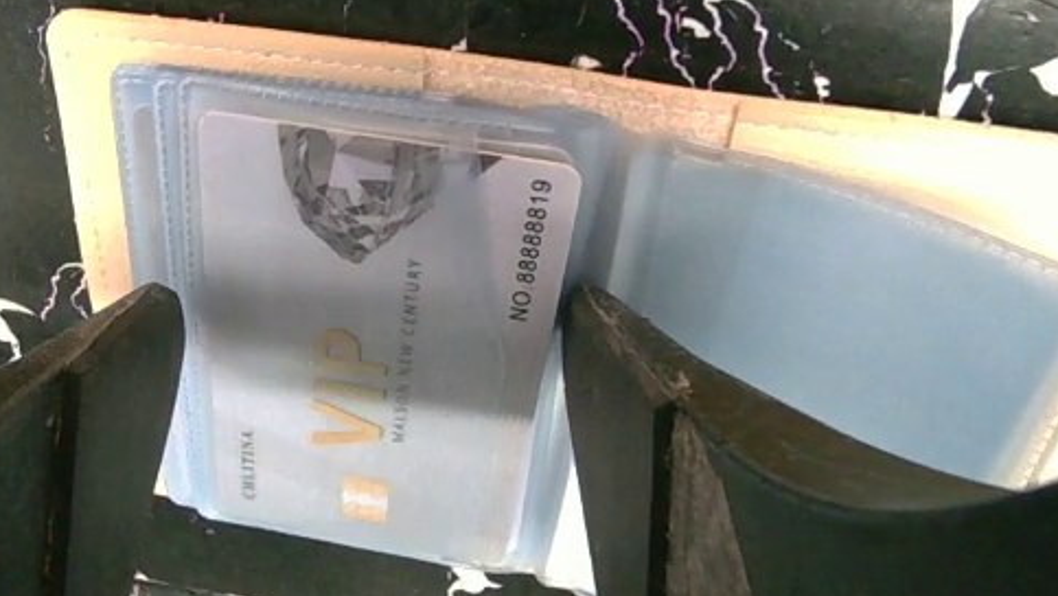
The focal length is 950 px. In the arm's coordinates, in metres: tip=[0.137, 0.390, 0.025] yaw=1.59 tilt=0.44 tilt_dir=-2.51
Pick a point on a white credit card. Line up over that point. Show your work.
White credit card: pixel (377, 261)
Where the gripper would land: (366, 306)
Gap right in the picture ≈ 0.002 m
Gap up in the picture ≈ 0.008 m
Picture right, in the arm's axes = (cos(yaw), sin(yaw)) = (cos(1.59), sin(1.59)) = (-0.019, 1.000)
Picture up, in the arm's axes = (-sin(yaw), cos(yaw)) = (-1.000, -0.019)
Move = gap right × picture right + gap up × picture up = 0.002 × (-0.019, 1.000) + 0.008 × (-1.000, -0.019) = (-0.008, 0.002) m
Goal = tip + move = (0.137, 0.390) + (-0.008, 0.002) = (0.129, 0.392) m
Length of the move = √((-0.008)² + 0.002²) = 0.008 m
Lined up to begin with (within 0.02 m)? 0.008 < 0.02, so yes
